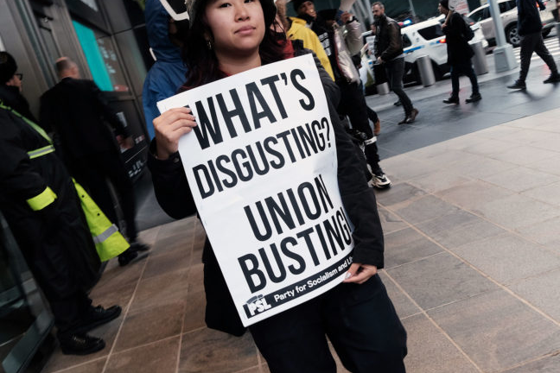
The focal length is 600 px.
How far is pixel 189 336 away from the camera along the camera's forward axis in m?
3.92

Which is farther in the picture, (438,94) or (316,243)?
(438,94)

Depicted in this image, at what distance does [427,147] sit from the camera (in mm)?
7630

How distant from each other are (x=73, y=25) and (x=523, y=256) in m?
7.88

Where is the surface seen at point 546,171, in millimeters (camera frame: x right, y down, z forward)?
(2328, -133, 5112)

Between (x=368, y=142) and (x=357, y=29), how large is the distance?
212cm

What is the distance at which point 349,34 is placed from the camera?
7426mm

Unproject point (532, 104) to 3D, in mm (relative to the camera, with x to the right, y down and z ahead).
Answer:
(3633, -1175, 8446)

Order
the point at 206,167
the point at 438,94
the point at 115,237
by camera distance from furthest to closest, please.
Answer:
the point at 438,94 → the point at 115,237 → the point at 206,167

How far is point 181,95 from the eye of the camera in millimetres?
1740

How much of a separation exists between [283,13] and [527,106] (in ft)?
19.3

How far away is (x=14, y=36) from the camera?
20.1 feet

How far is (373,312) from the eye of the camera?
1886mm

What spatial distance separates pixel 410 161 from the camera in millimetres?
7075

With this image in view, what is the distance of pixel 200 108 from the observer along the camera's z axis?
5.76ft

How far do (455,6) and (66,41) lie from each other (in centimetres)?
771

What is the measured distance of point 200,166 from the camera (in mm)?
1769

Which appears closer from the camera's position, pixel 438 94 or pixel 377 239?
pixel 377 239

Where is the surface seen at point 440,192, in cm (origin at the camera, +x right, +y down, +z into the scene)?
(147, 6, 541)

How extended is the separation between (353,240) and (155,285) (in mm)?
3621

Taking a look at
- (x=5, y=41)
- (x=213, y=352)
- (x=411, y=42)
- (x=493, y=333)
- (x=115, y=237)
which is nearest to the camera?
(x=493, y=333)

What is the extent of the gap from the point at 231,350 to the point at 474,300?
56.3 inches

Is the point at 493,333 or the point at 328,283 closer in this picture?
the point at 328,283
